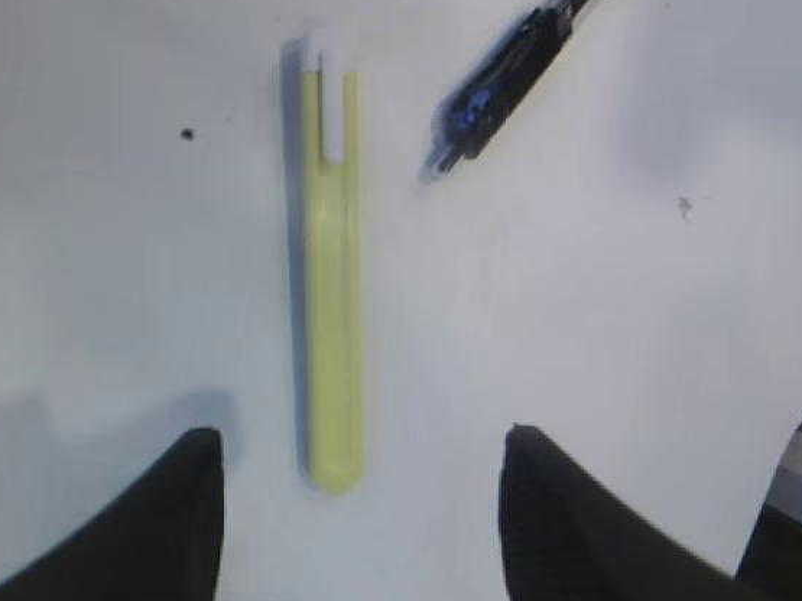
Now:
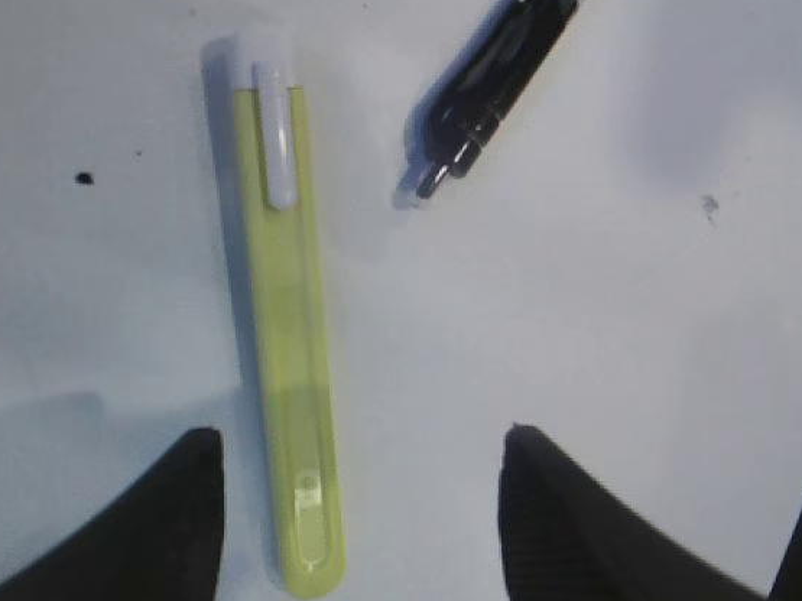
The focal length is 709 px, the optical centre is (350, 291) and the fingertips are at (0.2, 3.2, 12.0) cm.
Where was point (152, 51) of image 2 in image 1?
[245, 42]
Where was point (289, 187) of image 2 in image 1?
[339, 149]
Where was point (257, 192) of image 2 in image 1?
[315, 150]
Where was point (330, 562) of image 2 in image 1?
[351, 465]
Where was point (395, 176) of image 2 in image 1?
[422, 156]
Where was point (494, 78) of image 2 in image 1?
[504, 83]
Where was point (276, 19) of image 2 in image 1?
[338, 24]
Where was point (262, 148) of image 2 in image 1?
[321, 114]
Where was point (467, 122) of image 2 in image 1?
[482, 113]
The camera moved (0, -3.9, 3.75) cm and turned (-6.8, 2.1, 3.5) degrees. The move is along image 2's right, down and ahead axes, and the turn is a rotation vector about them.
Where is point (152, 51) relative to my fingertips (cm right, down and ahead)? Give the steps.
In image 1: (245, 42)
Lens distortion: small
With the camera's turn undone = (245, 42) rotated by (6.8, -2.1, -3.5) degrees = (194, -51)
Parallax in y = -51 − 51 = -102 px
Pixels from centre = -51 − 291 = -342 px
Depth = (focal length × move down − pixels from centre × move ahead) ÷ parallax = (709 × (-3.9) − (-342) × 3.75) ÷ (-102) = (-2765.1 − (-1282.5)) ÷ (-102) = -1482.6 ÷ (-102) = 14.5 cm
Right of the camera = (x − centre x) × depth ÷ focal length = (152 − 350) × 14.5 ÷ 709 = -4.0 cm
Down from the camera = (y − centre y) × depth ÷ focal length = (51 − 291) × 14.5 ÷ 709 = -4.9 cm
From the fingertips = (right, down, depth) − fingertips = (-4.0, -4.9, 14.5) − (0.2, 3.2, 12.0) = (-4.2, -8.1, 2.5) cm
Would the fingertips close on that exact spot? no
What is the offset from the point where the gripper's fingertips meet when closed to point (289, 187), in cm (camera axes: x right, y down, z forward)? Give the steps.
In image 1: (339, 149)
Lens distortion: small
With the camera's turn undone = (339, 149) rotated by (6.8, -2.1, -3.5) degrees = (301, 60)
Parallax in y = 60 − 187 = -127 px
Pixels from centre = 60 − 291 = -231 px
Depth = (focal length × move down − pixels from centre × move ahead) ÷ parallax = (709 × (-3.9) − (-231) × 3.75) ÷ (-127) = (-2765.1 − (-866.25)) ÷ (-127) = -1898.85 ÷ (-127) = 15.0 cm
Right of the camera = (x − centre x) × depth ÷ focal length = (289 − 350) × 15.0 ÷ 709 = -1.3 cm
Down from the camera = (y − centre y) × depth ÷ focal length = (187 − 291) × 15.0 ÷ 709 = -2.2 cm
From the fingertips = (right, down, depth) − fingertips = (-1.3, -2.2, 15.0) − (0.2, 3.2, 12.0) = (-1.5, -5.4, 3.0) cm
Would the fingertips close on that exact spot? no
